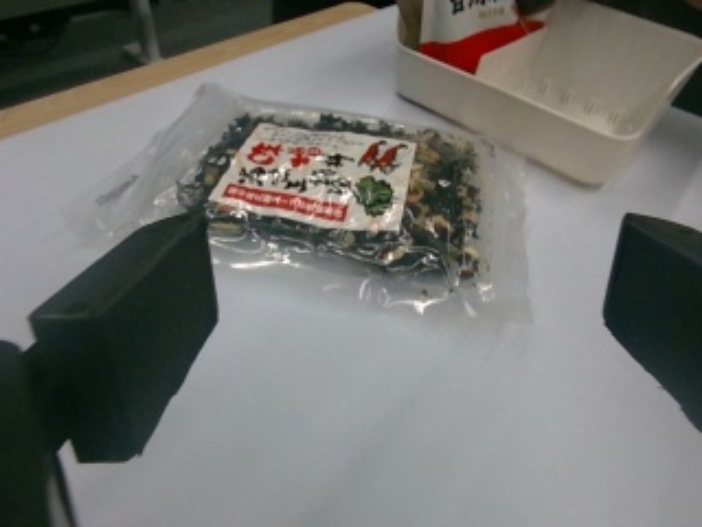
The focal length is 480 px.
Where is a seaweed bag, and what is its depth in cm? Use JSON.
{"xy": [367, 200], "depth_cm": 30.2}
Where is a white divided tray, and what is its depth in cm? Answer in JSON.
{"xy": [567, 95], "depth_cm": 47.0}
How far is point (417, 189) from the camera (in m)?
0.313
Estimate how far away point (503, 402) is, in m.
0.243
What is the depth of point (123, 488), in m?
0.194
